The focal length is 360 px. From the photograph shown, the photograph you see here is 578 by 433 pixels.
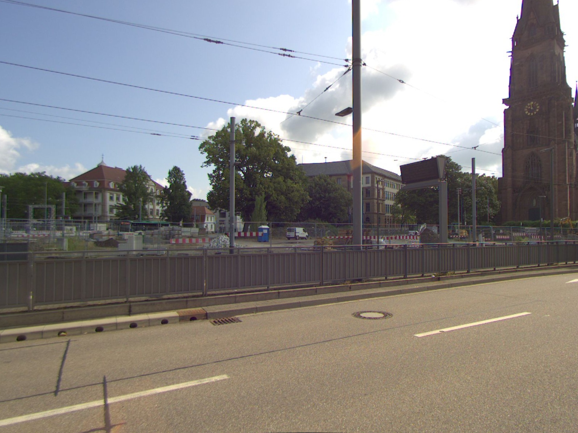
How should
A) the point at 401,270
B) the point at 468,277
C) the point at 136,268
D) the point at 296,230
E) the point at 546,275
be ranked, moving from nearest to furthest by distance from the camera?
1. the point at 136,268
2. the point at 401,270
3. the point at 468,277
4. the point at 546,275
5. the point at 296,230

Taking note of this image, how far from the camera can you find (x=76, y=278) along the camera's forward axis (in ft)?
21.2

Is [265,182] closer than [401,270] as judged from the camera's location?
No

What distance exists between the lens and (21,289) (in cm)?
605

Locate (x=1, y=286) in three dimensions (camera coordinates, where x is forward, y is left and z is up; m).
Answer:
(5.96, 4.59, -1.08)

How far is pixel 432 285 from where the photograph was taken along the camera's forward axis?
9.70 m

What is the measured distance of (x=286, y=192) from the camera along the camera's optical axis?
239 ft

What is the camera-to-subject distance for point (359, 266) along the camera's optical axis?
929 cm

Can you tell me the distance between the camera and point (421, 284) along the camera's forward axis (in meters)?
9.57

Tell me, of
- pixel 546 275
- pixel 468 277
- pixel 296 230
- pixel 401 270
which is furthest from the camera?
pixel 296 230

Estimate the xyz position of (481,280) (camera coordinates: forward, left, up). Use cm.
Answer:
(1051, -586, -189)

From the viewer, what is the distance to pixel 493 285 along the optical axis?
959cm

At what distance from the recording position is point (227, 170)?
64.6 m

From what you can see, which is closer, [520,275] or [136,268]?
[136,268]

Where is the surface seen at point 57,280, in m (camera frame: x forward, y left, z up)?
(6.29, 3.93, -1.05)

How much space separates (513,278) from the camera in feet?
36.5

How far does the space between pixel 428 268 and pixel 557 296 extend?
3328 millimetres

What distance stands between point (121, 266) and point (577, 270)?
49.8 feet

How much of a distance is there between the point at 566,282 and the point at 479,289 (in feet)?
9.90

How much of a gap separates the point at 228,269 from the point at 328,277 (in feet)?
8.36

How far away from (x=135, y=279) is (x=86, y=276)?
785 mm

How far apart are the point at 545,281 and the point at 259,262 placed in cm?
854

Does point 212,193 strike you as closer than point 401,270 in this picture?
No
